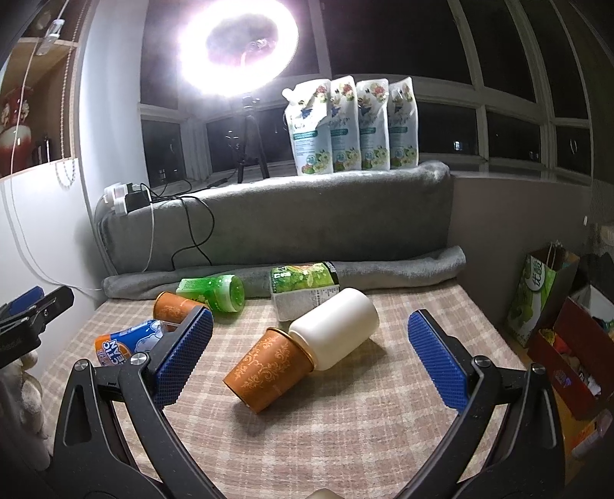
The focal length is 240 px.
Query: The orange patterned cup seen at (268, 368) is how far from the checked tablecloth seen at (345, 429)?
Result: Around 10.1 cm.
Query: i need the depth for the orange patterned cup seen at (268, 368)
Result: The depth is 20.7 cm.
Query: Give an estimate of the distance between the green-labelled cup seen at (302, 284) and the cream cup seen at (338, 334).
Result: Close to 9.9 cm.
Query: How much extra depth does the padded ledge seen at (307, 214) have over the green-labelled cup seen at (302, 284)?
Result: 8.7 cm more distance.
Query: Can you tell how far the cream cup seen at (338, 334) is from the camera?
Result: Roughly 24.3 cm.
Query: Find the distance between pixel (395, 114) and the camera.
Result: 46.0 cm or so.
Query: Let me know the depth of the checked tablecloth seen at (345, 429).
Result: Approximately 17.7 cm.
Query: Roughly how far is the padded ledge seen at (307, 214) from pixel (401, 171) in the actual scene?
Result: That's roughly 19.1 cm.
